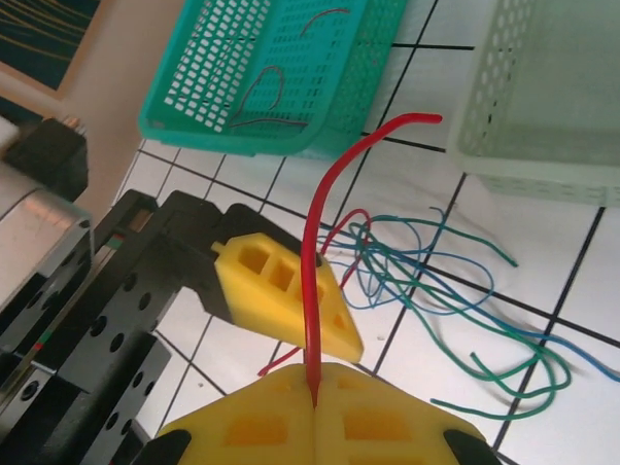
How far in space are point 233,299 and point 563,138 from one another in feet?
0.920

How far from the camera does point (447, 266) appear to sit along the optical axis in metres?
0.326

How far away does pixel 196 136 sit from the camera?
381 millimetres

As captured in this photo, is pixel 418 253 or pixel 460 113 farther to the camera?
pixel 418 253

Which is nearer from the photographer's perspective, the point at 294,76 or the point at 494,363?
the point at 494,363

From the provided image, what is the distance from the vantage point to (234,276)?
13.9 cm

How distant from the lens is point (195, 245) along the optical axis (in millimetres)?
138

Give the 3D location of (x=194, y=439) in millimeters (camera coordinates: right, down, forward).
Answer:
(-18, 31, 61)

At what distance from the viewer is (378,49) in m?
0.386

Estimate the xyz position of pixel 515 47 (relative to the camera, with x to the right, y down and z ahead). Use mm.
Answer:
(159, -143, 316)

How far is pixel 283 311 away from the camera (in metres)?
0.144

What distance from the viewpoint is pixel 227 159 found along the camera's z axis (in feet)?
1.686

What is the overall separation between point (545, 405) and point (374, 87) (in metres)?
0.306

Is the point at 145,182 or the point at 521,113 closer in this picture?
the point at 521,113

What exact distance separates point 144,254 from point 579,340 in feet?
0.898

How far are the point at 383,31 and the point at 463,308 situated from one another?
10.39 inches

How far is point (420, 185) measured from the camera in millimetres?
358

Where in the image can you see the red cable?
(307, 275)
